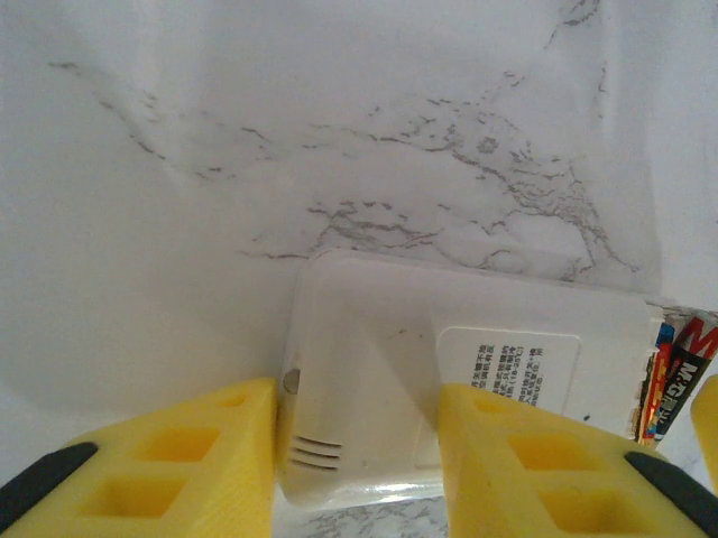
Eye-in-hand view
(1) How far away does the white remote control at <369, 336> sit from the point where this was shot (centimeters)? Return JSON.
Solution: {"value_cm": 8.2}
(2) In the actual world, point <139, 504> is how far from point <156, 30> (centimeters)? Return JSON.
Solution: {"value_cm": 7.4}
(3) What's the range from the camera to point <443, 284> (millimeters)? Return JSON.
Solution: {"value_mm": 88}
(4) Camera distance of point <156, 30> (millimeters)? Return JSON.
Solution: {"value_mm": 73}
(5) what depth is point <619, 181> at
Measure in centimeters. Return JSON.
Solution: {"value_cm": 12.7}
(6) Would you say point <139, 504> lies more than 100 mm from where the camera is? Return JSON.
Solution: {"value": false}
